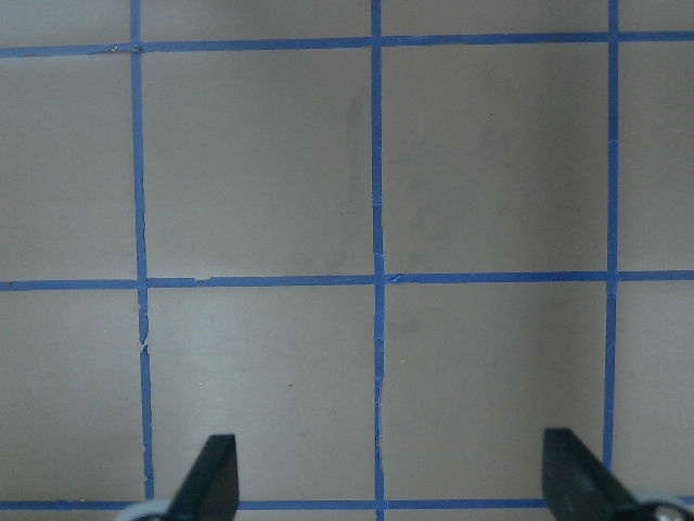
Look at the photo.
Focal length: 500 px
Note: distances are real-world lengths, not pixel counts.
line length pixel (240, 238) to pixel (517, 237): 0.279 meters
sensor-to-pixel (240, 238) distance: 0.510 meters
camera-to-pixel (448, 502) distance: 0.525 meters
